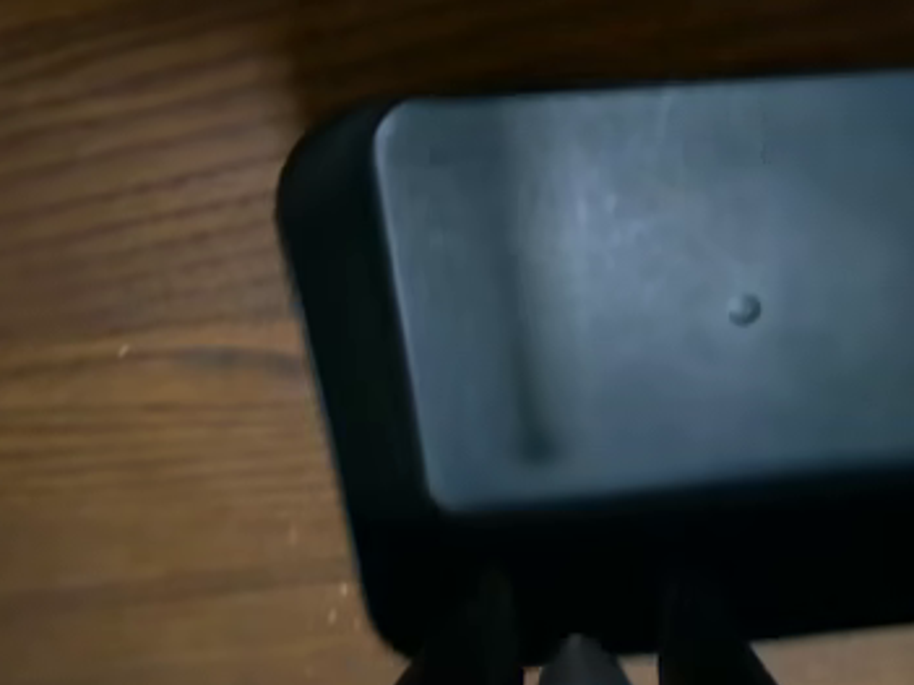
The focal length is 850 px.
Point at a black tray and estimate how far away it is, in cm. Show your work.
Position in the image: (777, 332)
Endpoints: (784, 78), (820, 629)
Span in the image = sqrt((820 - 784)**2 + (629 - 78)**2) = 552 px
True span ~ 13.1 cm
Distance from the camera = focal length * true span / span in the image = 850 * 13.1 / 552 = 20.2 cm
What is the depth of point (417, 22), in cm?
16.8
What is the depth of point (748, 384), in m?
0.21
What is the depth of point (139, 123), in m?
0.17
